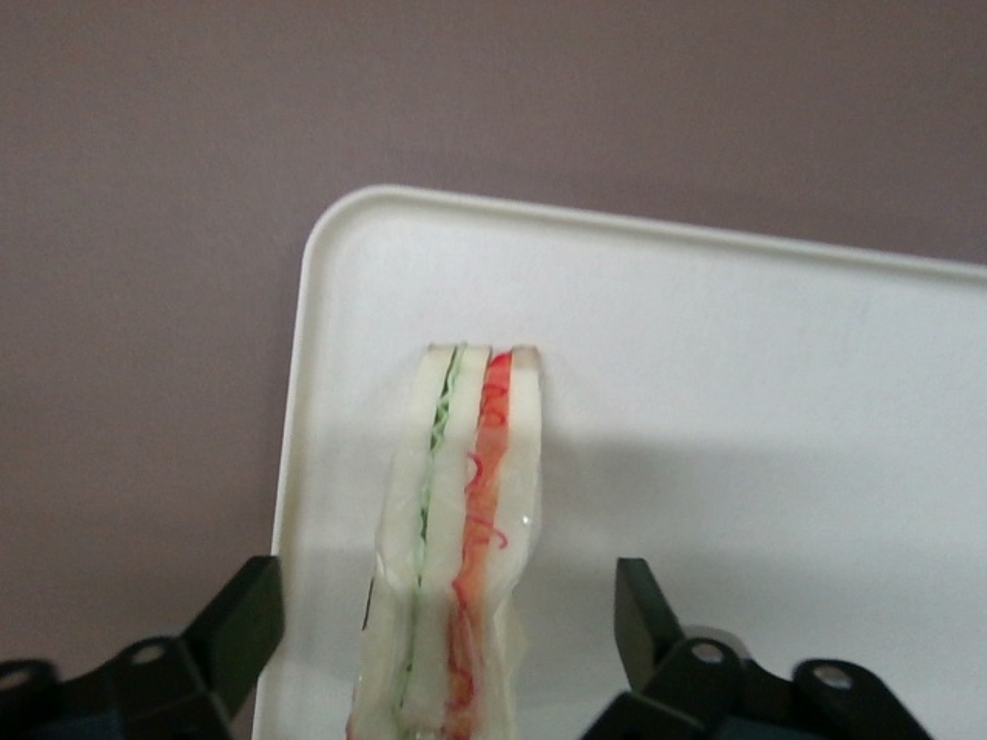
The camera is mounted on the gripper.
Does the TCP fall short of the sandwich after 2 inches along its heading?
no

